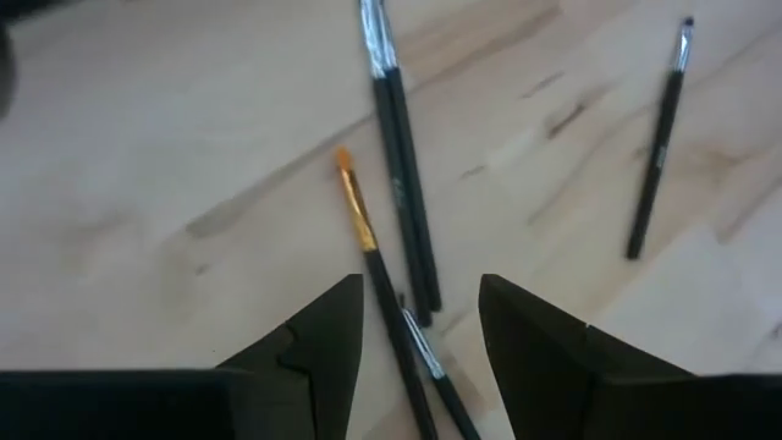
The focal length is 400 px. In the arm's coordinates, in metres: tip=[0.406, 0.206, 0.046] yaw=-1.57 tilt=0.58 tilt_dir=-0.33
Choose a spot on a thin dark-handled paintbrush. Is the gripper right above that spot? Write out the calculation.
Thin dark-handled paintbrush: pixel (379, 274)
Spot straight below the gripper: (393, 296)
Gap right in the picture ≈ -0.006 m
Gap up in the picture ≈ 0.008 m
Picture right, in the arm's axes = (cos(yaw), sin(yaw)) = (cos(-1.57), sin(-1.57)) = (0.001, -1.000)
Picture up, in the arm's axes = (-sin(yaw), cos(yaw)) = (1.000, 0.001)
Move = gap right × picture right + gap up × picture up = -0.006 × (0.001, -1.000) + 0.008 × (1.000, 0.001) = (0.008, 0.006) m
Goal = tip + move = (0.406, 0.206) + (0.008, 0.006) = (0.414, 0.212) m
Distance to move = √(0.008² + 0.006²) = 0.010 m
Lined up (within 0.02 m)? 0.010 < 0.02, so yes
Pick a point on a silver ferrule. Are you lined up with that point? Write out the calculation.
Silver ferrule: pixel (419, 340)
Spot straight below the gripper: (393, 296)
Gap right in the picture ≈ 0.011 m
Gap up in the picture ≈ -0.018 m
Picture right, in the arm's axes = (cos(yaw), sin(yaw)) = (cos(-1.57), sin(-1.57)) = (0.001, -1.000)
Picture up, in the arm's axes = (-sin(yaw), cos(yaw)) = (1.000, 0.001)
Move = gap right × picture right + gap up × picture up = 0.011 × (0.001, -1.000) + (-0.018) × (1.000, 0.001) = (-0.018, -0.011) m
Goal = tip + move = (0.406, 0.206) + (-0.018, -0.011) = (0.388, 0.195) m
Distance to move = √((-0.018)² + (-0.011)²) = 0.021 m
Lined up (within 0.02 m)? 0.021 ≥ 0.02, so no
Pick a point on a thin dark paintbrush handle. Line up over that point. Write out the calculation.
Thin dark paintbrush handle: pixel (668, 104)
Spot straight below the gripper: (393, 296)
Gap right in the picture ≈ 0.147 m
Gap up in the picture ≈ 0.099 m
Picture right, in the arm's axes = (cos(yaw), sin(yaw)) = (cos(-1.57), sin(-1.57)) = (0.001, -1.000)
Picture up, in the arm's axes = (-sin(yaw), cos(yaw)) = (1.000, 0.001)
Move = gap right × picture right + gap up × picture up = 0.147 × (0.001, -1.000) + 0.099 × (1.000, 0.001) = (0.099, -0.147) m
Goal = tip + move = (0.406, 0.206) + (0.099, -0.147) = (0.505, 0.059) m
Distance to move = √(0.099² + (-0.147)²) = 0.177 m
Lined up before the move (within 0.02 m)? 0.177 ≥ 0.02, so no
